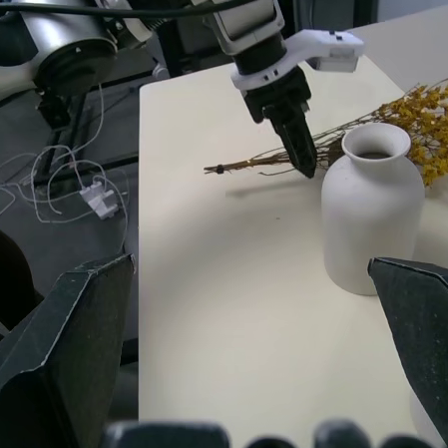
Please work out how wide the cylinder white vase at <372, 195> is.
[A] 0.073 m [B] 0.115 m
A

